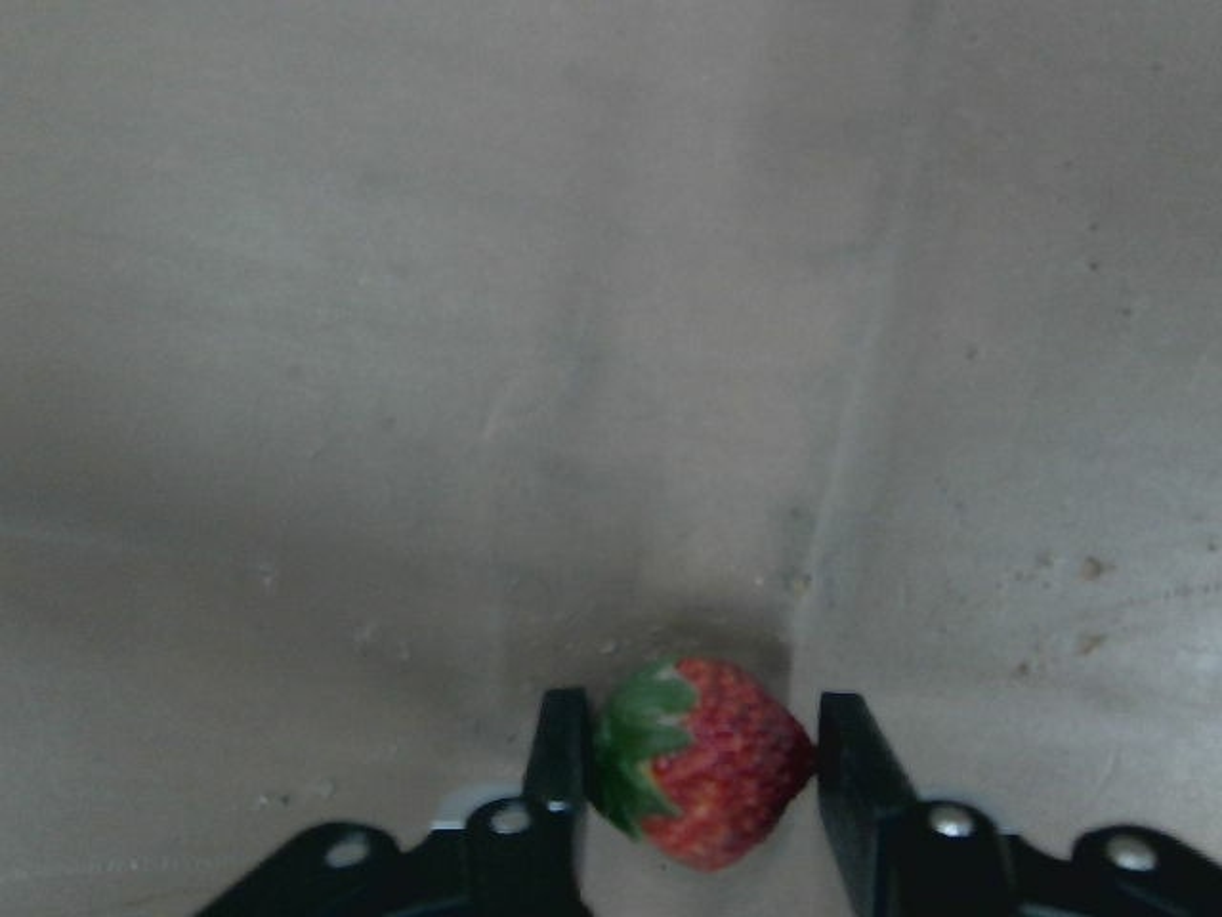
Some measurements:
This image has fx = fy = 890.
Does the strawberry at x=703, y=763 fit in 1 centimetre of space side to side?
no
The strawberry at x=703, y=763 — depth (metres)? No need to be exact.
0.13
